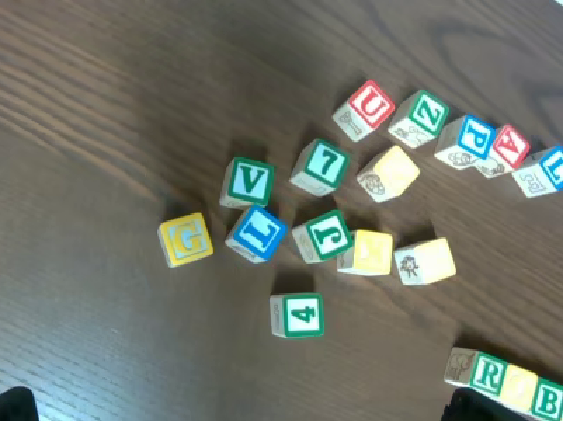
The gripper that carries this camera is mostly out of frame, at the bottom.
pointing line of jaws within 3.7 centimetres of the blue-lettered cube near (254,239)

No.

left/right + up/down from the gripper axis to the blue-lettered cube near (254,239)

Right: 1.2 centimetres, then down: 6.0 centimetres.

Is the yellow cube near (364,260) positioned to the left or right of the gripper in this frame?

Right.

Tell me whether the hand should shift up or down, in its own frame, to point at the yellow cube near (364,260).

Down.

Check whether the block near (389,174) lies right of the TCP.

Yes.

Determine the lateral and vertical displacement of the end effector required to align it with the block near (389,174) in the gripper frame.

Right: 11.6 centimetres, then down: 2.7 centimetres.

